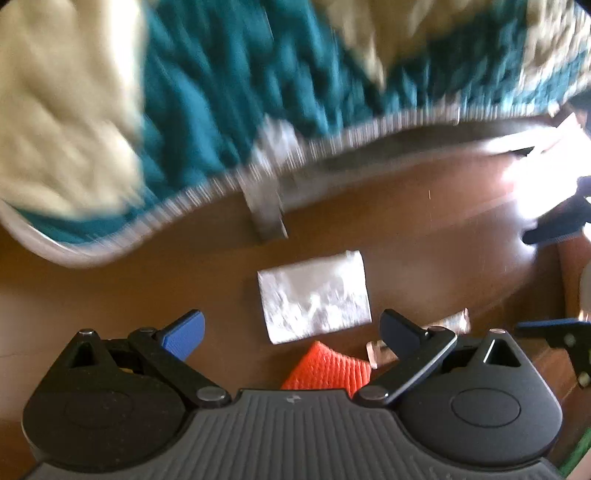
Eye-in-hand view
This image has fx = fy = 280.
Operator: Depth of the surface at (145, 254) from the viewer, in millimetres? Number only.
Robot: 354
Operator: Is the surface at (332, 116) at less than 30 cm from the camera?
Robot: yes
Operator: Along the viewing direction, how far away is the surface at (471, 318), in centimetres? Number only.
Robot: 34.1
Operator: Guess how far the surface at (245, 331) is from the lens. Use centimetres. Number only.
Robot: 34.0
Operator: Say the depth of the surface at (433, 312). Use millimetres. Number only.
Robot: 345
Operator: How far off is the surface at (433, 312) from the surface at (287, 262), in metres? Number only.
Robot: 0.218
